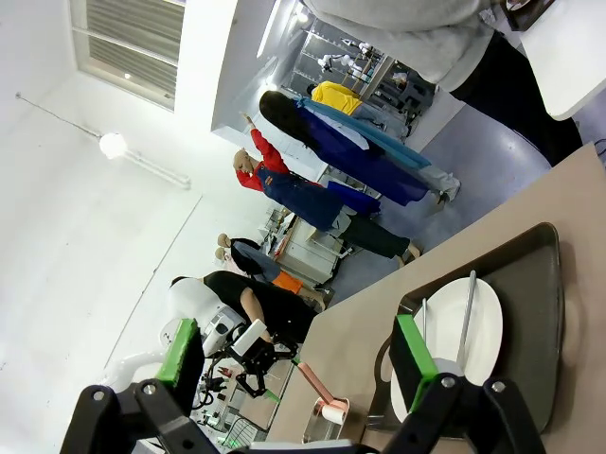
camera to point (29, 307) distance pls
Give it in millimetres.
Somewhere near 3464 millimetres.

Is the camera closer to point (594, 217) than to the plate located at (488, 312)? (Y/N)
Y.

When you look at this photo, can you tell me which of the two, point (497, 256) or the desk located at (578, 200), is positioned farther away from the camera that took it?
Point (497, 256) is further.

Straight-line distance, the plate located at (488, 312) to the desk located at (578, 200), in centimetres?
20.9 centimetres

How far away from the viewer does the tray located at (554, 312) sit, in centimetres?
Close to 32.9 centimetres.

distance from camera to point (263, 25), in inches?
Roughly 147.4 inches.

